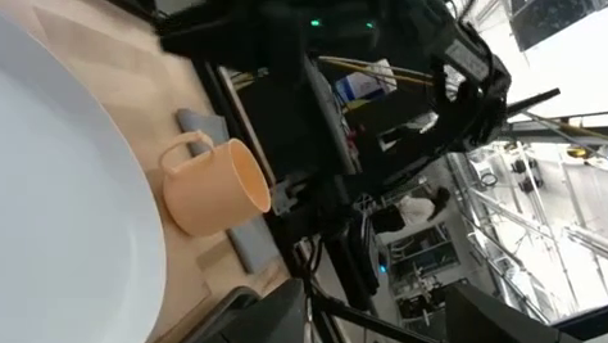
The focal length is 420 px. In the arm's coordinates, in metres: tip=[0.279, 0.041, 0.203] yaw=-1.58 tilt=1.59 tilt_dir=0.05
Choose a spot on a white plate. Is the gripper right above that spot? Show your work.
White plate: pixel (45, 260)
Spot straight below the gripper: left of the image
Offset right in the image ≈ -0.038 m (measured parallel to the ground, though from here the point appears right of the landing spot)
Offset up in the image ≈ 0.150 m
Image right, in the arm's axes = (cos(yaw), sin(yaw)) = (cos(-1.58), sin(-1.58)) = (-0.009, -1.000)
Image up, in the arm's axes = (-sin(yaw), cos(yaw)) = (1.000, -0.009)
Move = offset right × image right + offset up × image up = -0.038 × (-0.009, -1.000) + 0.150 × (1.000, -0.009) = (0.150, 0.037) m
Goal = tip + move = (0.279, 0.041) + (0.150, 0.037) = (0.429, 0.078) m
Length of the move = √(0.150² + 0.037²) = 0.154 m
Lined up (within 0.02 m)? 0.154 ≥ 0.02, so no
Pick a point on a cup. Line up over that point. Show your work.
Cup: pixel (216, 189)
Spot straight below the gripper: left of the image
Offset right in the image ≈ -0.024 m (measured parallel to the ground, though from here the point appears right of the landing spot)
Offset up in the image ≈ 0.317 m
Image right, in the arm's axes = (cos(yaw), sin(yaw)) = (cos(-1.58), sin(-1.58)) = (-0.009, -1.000)
Image up, in the arm's axes = (-sin(yaw), cos(yaw)) = (1.000, -0.009)
Move = offset right × image right + offset up × image up = -0.024 × (-0.009, -1.000) + 0.317 × (1.000, -0.009) = (0.317, 0.021) m
Goal = tip + move = (0.279, 0.041) + (0.317, 0.021) = (0.596, 0.062) m
Length of the move = √(0.317² + 0.021²) = 0.318 m
Lined up to begin with (within 0.02 m)? 0.318 ≥ 0.02, so no
